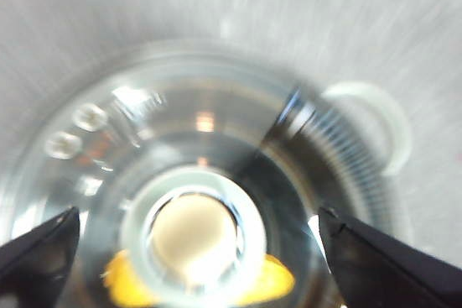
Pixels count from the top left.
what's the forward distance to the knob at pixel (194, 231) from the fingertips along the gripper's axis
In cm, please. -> Close to 2.9 centimetres.
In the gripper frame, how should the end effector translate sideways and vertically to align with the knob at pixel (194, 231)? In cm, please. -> Go 0.3 centimetres to the left and 2.5 centimetres down.
